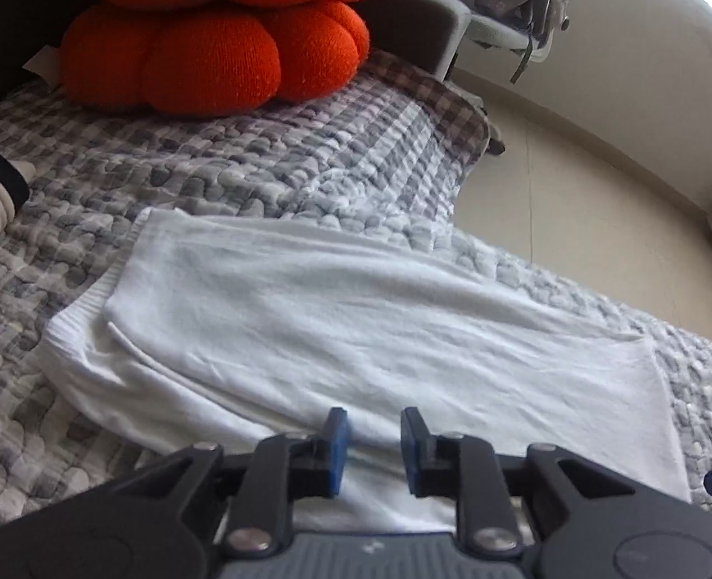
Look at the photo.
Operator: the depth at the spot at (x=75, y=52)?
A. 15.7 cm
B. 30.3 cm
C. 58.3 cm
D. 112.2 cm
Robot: B
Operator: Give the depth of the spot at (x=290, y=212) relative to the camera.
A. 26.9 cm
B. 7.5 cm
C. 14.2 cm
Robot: A
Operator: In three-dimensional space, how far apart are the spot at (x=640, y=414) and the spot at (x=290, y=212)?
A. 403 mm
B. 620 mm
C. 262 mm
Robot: C
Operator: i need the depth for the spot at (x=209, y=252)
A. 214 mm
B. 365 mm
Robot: A
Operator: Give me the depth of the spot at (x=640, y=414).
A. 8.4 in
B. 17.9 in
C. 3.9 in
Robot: A
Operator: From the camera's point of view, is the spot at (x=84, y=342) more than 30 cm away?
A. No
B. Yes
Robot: A
